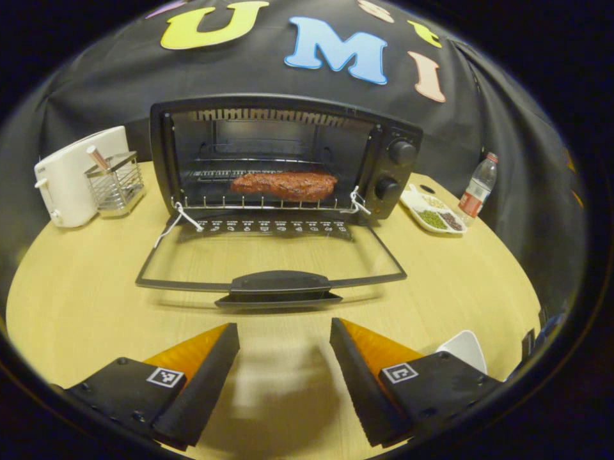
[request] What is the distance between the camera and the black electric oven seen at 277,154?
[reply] 0.417 m
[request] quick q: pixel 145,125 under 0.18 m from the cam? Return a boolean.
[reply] false
